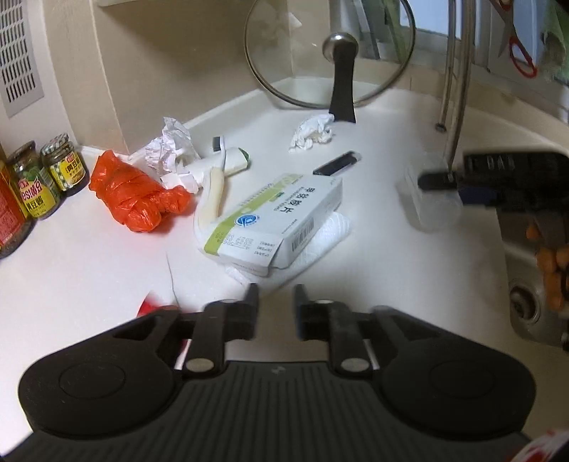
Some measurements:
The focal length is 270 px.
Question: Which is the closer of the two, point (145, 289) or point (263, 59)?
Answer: point (145, 289)

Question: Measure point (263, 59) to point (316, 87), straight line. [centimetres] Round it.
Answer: 16 cm

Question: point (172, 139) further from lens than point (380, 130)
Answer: no

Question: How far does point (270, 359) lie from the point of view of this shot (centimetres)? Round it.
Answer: 17 cm

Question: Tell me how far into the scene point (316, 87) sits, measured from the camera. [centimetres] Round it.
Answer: 57 cm

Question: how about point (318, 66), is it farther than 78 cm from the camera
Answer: no

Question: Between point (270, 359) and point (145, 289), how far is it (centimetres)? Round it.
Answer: 13 cm

